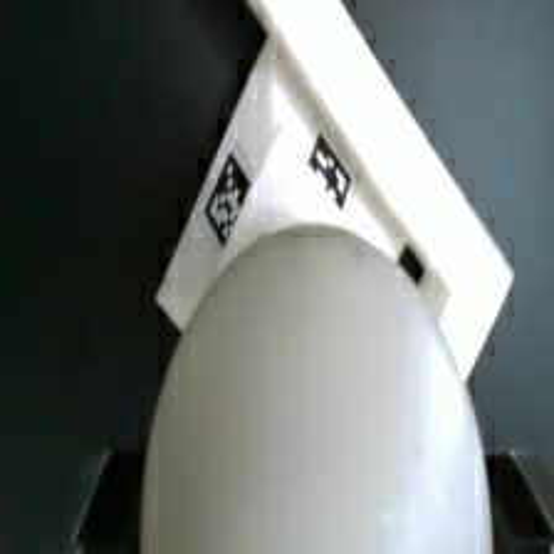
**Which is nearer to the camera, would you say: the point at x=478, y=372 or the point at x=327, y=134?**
the point at x=327, y=134

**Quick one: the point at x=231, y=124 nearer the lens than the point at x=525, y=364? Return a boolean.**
true

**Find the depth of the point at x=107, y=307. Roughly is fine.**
19 cm

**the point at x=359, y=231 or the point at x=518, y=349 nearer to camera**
the point at x=359, y=231

